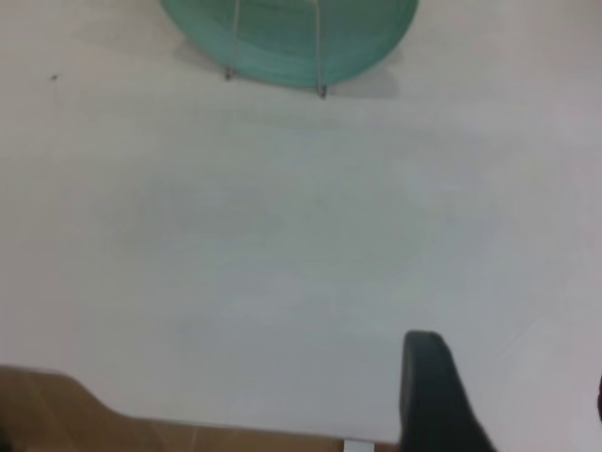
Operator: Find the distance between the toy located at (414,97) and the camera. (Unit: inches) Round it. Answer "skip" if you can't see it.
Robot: skip
